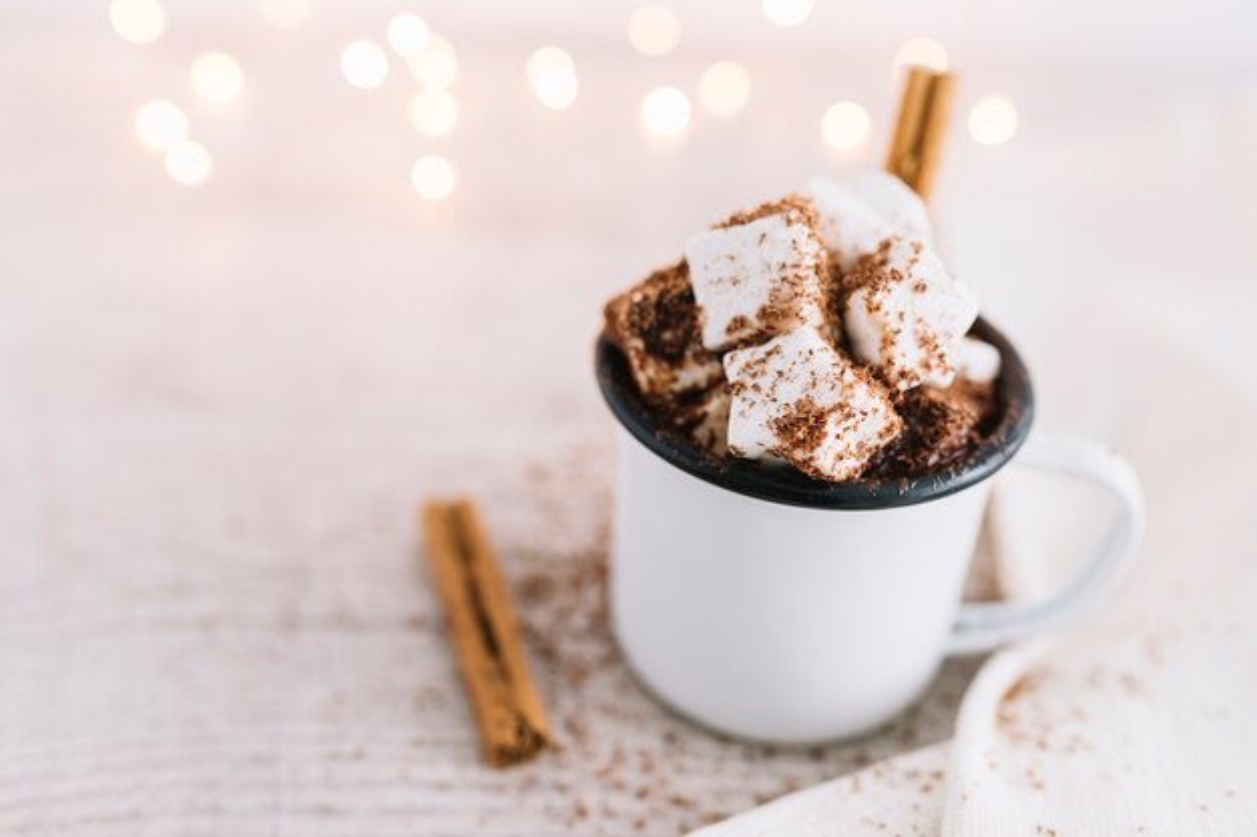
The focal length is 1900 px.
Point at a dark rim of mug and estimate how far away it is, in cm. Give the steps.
Pixel: (820, 488)
Edges: (615, 416), (1021, 444)
Size in pixels = sqrt((1021 - 615)^2 + (444 - 416)^2) = 407 px
Physical size: about 7.5 cm
Depth = focal length * physical size / size in pixels = 1900 * 7.5 / 407 = 35.0 cm
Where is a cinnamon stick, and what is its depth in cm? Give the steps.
Pixel: (484, 635)
Edges: (444, 502), (523, 761)
Size in pixels = sqrt((523 - 444)^2 + (761 - 502)^2) = 271 px
Physical size: about 5.8 cm
Depth = focal length * physical size / size in pixels = 1900 * 5.8 / 271 = 40.7 cm
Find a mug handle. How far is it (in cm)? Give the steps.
Pixel: (1093, 573)
Edges: (974, 653), (1121, 458)
Size in pixels = sqrt((1121 - 974)^2 + (653 - 458)^2) = 244 px
Physical size: about 5.0 cm
Depth = focal length * physical size / size in pixels = 1900 * 5.0 / 244 = 38.9 cm
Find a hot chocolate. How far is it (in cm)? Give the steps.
Pixel: (814, 340)
Edges: (609, 312), (998, 364)
Size in pixels = sqrt((998 - 609)^2 + (364 - 312)^2) = 392 px
Physical size: about 7.2 cm
Depth = focal length * physical size / size in pixels = 1900 * 7.2 / 392 = 34.9 cm
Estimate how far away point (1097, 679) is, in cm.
39.4
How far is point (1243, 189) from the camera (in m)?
0.498
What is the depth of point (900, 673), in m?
0.387
